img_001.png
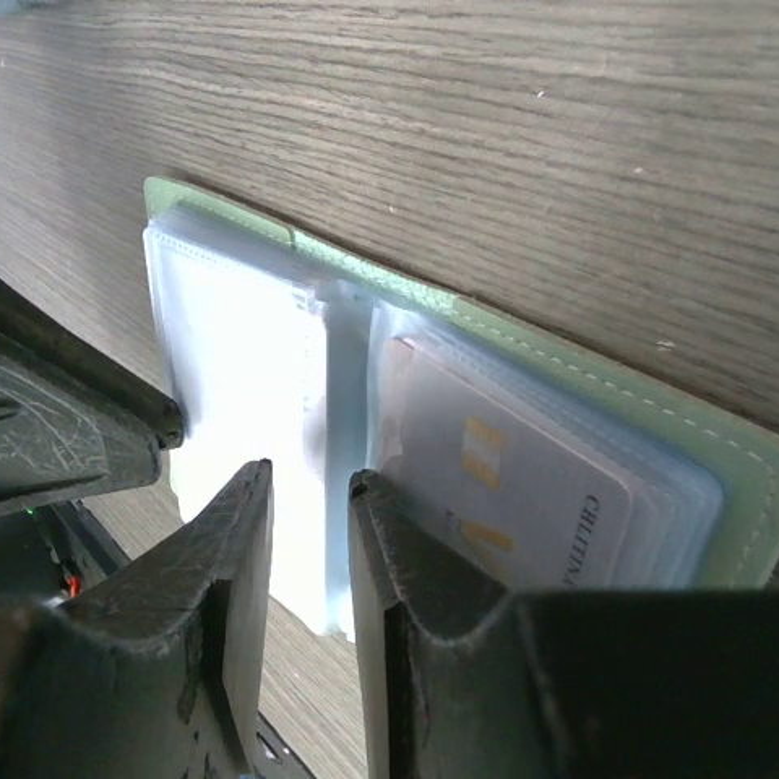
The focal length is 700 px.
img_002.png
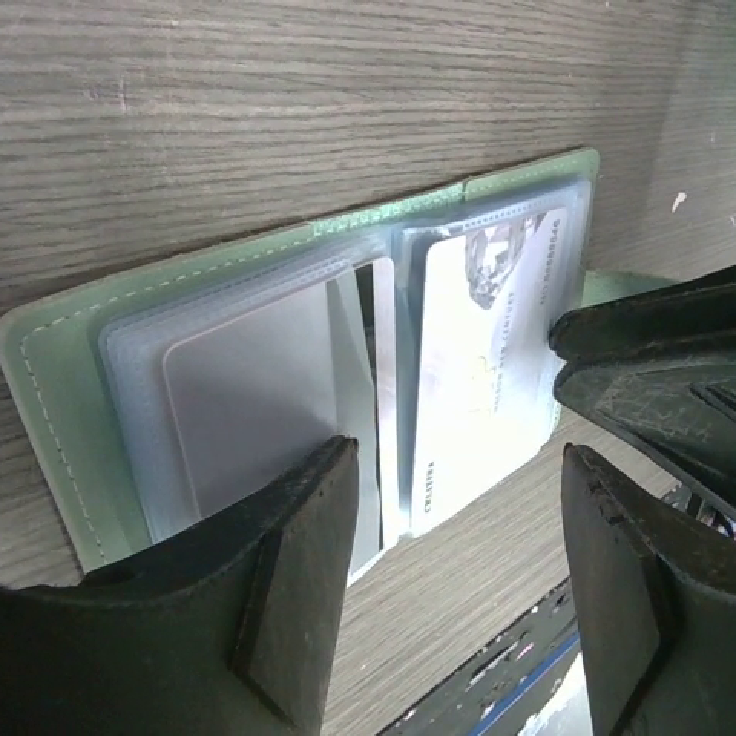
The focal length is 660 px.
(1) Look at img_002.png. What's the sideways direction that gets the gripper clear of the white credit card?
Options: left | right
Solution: left
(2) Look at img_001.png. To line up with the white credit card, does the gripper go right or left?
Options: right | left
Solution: right
